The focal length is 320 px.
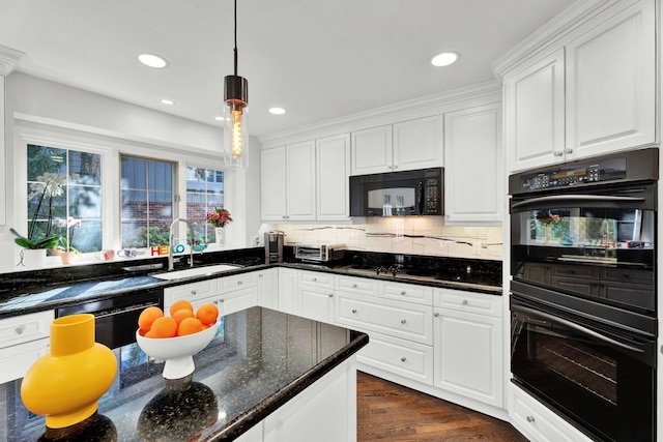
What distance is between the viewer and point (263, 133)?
377 cm

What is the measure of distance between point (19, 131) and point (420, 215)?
3.22 m

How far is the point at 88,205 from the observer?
2.83 m

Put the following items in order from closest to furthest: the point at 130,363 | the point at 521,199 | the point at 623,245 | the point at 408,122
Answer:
the point at 130,363, the point at 623,245, the point at 521,199, the point at 408,122

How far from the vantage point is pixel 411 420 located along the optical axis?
2.22 meters

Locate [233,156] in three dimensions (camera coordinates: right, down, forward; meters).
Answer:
(-0.37, -0.24, 1.21)

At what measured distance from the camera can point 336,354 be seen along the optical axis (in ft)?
3.91

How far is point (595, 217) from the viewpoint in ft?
4.88

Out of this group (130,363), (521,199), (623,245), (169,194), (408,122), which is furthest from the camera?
(169,194)

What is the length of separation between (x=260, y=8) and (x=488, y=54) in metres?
1.38

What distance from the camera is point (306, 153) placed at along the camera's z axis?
3547 mm

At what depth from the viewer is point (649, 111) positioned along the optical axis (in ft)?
4.23

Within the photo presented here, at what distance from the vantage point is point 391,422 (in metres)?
2.19

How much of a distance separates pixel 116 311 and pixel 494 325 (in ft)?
8.55

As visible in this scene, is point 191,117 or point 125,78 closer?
point 125,78

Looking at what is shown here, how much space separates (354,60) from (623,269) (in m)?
1.79

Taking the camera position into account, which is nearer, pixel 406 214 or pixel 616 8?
pixel 616 8

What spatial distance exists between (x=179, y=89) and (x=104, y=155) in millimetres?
1107

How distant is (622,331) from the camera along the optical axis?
4.57 feet

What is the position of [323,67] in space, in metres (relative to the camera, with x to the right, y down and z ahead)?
(-0.05, -1.03, 2.15)

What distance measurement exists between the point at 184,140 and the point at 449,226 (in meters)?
2.68

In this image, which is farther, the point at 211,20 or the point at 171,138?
the point at 171,138

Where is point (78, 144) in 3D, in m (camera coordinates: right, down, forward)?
(-2.16, -0.65, 2.74)
